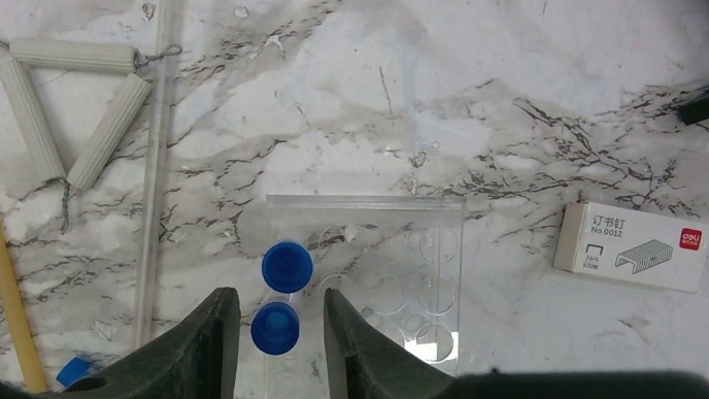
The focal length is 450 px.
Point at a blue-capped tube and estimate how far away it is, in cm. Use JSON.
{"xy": [276, 328], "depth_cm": 11.6}
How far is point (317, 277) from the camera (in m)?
0.203
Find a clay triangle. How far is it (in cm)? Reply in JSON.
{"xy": [63, 115], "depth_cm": 19.9}
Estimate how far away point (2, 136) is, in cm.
20.0
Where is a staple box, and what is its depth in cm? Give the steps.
Location: (633, 246)
Opposite edges: (625, 282), (637, 212)
Span in the image = sqrt((637 - 625)**2 + (282 - 212)**2) = 71 px
True span ~ 3.0 cm
Depth = focal length * true span / span in the image = 450 * 3.0 / 71 = 19.0 cm
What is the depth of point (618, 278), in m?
0.188
